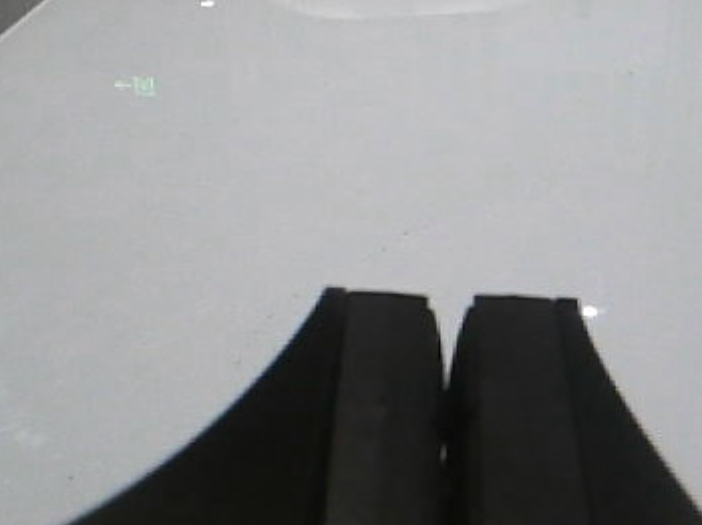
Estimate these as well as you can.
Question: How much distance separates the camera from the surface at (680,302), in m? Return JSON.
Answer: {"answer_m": 0.424}

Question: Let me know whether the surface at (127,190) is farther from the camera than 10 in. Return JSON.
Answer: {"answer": true}

